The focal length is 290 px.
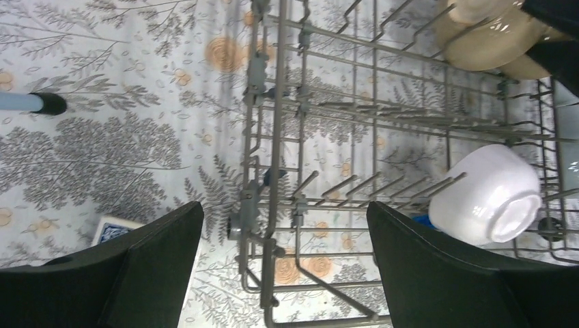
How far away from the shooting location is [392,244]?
11.5cm

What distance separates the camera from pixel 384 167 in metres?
0.372

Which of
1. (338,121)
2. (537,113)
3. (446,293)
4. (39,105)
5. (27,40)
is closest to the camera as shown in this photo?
(446,293)

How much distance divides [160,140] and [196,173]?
0.154 feet

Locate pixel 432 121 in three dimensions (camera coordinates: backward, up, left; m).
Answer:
(-0.402, 0.063, -0.195)

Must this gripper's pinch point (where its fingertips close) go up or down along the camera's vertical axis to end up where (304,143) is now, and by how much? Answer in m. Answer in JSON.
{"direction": "up", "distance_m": 0.046}

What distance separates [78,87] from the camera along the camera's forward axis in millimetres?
267

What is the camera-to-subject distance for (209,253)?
0.294 metres

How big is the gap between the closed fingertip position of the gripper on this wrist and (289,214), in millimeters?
180

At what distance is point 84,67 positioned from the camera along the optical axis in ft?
0.885

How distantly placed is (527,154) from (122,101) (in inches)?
22.12

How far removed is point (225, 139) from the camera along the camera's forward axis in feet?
1.011

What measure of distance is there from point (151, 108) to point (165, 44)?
6.8cm

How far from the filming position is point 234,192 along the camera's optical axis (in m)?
0.307

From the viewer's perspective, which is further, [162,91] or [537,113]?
[537,113]

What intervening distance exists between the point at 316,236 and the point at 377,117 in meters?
0.167

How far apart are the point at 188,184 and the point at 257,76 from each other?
0.130m

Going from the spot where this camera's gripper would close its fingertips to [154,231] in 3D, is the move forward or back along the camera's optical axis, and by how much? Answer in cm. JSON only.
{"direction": "back", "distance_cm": 5.1}

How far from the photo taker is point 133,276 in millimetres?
82

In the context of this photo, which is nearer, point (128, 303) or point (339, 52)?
point (128, 303)

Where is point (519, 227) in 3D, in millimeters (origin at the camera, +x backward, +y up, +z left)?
(-293, -60, -231)

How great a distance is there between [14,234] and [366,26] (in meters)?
0.430

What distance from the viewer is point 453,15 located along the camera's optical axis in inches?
12.17

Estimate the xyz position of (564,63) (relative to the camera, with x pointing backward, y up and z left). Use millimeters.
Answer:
(-301, 107, -283)

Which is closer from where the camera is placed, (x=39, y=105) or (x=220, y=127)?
(x=39, y=105)

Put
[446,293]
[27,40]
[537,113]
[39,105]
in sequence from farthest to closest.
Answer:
[537,113] → [27,40] → [39,105] → [446,293]

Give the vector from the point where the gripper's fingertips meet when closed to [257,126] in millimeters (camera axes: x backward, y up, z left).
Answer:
(-169, 63, 34)
